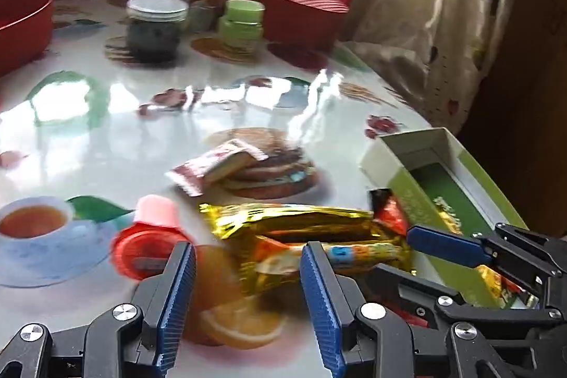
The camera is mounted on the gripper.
Turn the image upside down: which of the dark jar @ (157, 28) or the flat biscuit packet @ (219, 163) would now appear lower?
the dark jar
Split the photo with one vertical cut so the dark jar @ (157, 28) and the green jar @ (243, 20) land in different parts: is the dark jar @ (157, 28) in the right or left part?
left
Would the dark jar @ (157, 28) be cut away before the middle if you cropped the photo bit by bit from its left side?
yes
